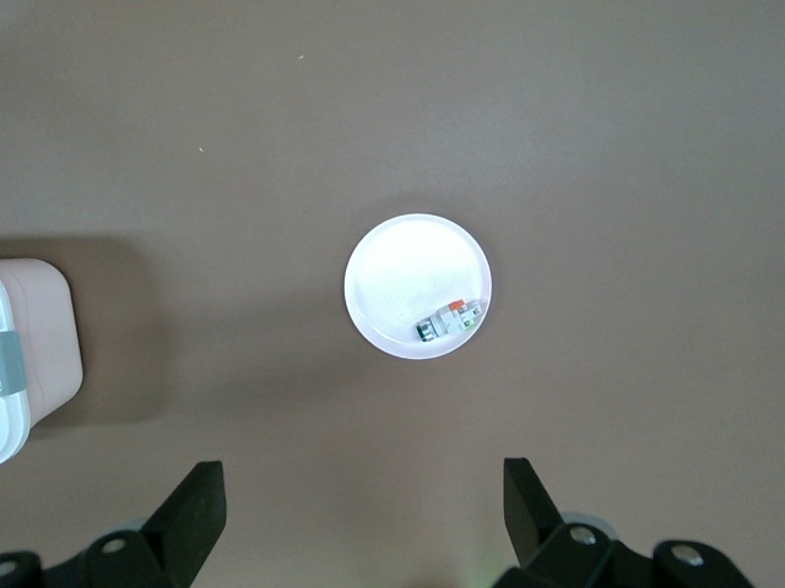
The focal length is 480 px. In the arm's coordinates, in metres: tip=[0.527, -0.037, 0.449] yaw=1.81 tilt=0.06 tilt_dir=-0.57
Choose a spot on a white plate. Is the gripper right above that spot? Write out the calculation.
White plate: pixel (393, 276)
Spot straight below the gripper: (398, 287)
Offset right in the image ~ -0.007 m
Offset up in the image ~ 0.014 m
Image right, in the arm's axes = (cos(yaw), sin(yaw)) = (cos(1.81), sin(1.81)) = (-0.237, 0.972)
Image up, in the arm's axes = (-sin(yaw), cos(yaw)) = (-0.972, -0.237)
Move = offset right * image right + offset up * image up = -0.007 * (-0.237, 0.972) + 0.014 * (-0.972, -0.237) = (-0.012, -0.010) m
Goal = tip + move = (0.527, -0.037) + (-0.012, -0.010) = (0.515, -0.047) m
Length of the move = sqrt((-0.012)**2 + (-0.010)**2) = 0.016 m
Lined up (within 0.02 m)? 0.016 < 0.02, so yes
